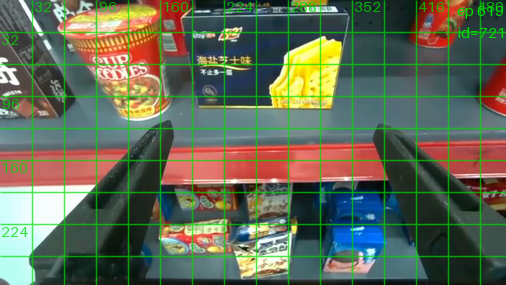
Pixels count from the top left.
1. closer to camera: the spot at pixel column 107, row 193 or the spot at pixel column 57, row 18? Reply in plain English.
Of the spot at pixel column 57, row 18 and the spot at pixel column 107, row 193, the one nearer the lens is the spot at pixel column 107, row 193.
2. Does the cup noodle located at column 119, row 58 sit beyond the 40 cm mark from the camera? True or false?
False
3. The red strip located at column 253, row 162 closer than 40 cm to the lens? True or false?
True
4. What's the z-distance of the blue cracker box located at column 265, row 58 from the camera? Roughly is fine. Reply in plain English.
The blue cracker box located at column 265, row 58 is at a depth of 26 cm.
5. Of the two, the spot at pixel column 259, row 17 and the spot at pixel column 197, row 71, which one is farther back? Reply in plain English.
Between the spot at pixel column 197, row 71 and the spot at pixel column 259, row 17, the one that lies farther from the camera is the spot at pixel column 197, row 71.
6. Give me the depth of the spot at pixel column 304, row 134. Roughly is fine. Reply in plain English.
From the lens, the spot at pixel column 304, row 134 is about 27 cm away.
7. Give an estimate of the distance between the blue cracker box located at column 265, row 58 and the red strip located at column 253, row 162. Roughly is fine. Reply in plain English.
The estimated distance from the red strip located at column 253, row 162 to the blue cracker box located at column 265, row 58 is 11 cm.
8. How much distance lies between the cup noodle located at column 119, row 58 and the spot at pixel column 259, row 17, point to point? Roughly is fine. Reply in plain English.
Between the cup noodle located at column 119, row 58 and the spot at pixel column 259, row 17, the distance is 14 cm.
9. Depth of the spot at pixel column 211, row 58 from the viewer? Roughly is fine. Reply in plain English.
The spot at pixel column 211, row 58 sits 27 cm from the camera.
